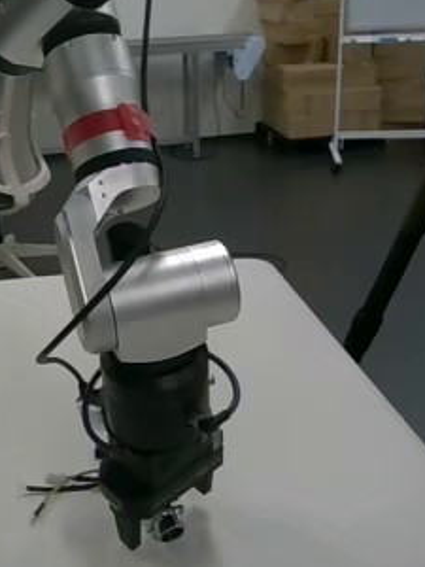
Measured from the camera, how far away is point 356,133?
4.93 meters

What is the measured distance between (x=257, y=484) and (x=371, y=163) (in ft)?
14.29

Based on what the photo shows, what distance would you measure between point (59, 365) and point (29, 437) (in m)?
0.17

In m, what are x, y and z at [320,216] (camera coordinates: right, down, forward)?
(0.550, -0.347, 3.963)

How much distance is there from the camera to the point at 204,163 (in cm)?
504.1

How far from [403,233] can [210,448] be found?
2.580ft

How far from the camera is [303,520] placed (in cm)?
72.8

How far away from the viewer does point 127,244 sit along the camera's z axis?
558 millimetres

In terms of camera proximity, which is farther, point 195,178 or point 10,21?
point 195,178

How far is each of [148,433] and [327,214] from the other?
3.50 m

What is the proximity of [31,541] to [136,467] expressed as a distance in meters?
0.17

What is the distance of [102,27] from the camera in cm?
59.5

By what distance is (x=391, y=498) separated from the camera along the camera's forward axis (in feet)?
2.51

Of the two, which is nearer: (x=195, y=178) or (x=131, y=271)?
(x=131, y=271)

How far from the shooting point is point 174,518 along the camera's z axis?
0.70 metres

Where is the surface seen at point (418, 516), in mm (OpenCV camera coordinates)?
(197, 225, 739)

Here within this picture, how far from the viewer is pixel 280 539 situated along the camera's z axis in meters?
0.70

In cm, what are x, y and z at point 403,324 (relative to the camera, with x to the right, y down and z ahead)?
(70.7, 15.4, 288.7)

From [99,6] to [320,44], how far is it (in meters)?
4.66

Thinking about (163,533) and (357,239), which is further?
(357,239)

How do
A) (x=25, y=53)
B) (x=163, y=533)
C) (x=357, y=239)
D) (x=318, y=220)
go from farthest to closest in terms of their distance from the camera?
(x=318, y=220) → (x=357, y=239) → (x=163, y=533) → (x=25, y=53)

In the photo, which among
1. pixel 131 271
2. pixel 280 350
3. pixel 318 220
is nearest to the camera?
pixel 131 271

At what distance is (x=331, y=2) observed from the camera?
4.86m
